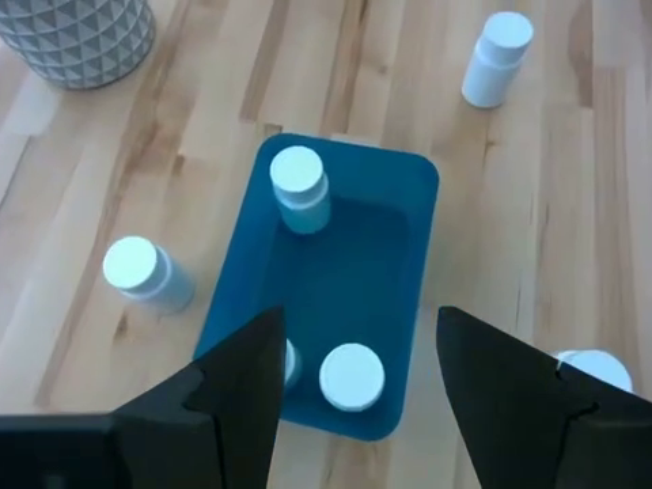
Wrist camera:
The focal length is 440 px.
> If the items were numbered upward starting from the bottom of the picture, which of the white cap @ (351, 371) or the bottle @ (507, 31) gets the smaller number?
The white cap
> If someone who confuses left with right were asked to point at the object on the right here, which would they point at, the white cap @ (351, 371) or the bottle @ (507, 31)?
The white cap
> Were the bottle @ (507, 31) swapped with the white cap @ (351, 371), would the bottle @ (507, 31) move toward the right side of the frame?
No
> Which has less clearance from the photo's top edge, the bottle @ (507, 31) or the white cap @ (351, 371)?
The bottle
